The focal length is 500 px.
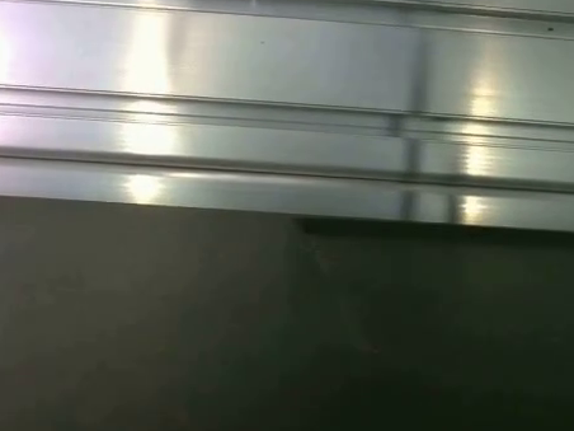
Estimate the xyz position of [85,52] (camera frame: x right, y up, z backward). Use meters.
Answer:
(-0.077, 0.063, -0.193)

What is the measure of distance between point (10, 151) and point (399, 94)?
0.516ft

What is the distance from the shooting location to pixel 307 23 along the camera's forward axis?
18.6cm

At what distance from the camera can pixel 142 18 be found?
0.19 metres

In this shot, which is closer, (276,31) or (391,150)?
(276,31)

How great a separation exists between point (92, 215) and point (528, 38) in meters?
0.18

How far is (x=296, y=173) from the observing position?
20.3cm

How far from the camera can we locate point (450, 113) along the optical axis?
20.4 centimetres

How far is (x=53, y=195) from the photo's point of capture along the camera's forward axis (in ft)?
0.62

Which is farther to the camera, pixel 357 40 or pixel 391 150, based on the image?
pixel 391 150

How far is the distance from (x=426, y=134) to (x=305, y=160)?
5.2cm

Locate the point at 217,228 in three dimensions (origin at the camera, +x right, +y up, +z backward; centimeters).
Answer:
(-2.4, -0.4, -17.9)

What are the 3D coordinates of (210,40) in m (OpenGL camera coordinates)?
(-0.029, 0.066, -0.189)

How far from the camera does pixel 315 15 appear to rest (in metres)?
0.18

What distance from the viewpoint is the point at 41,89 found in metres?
0.20

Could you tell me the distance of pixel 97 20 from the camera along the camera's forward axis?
0.618 ft

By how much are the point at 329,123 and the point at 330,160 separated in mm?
15

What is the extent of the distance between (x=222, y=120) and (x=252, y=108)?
13mm

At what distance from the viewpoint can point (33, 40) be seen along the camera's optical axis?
19.1 cm

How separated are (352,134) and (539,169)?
0.08 m
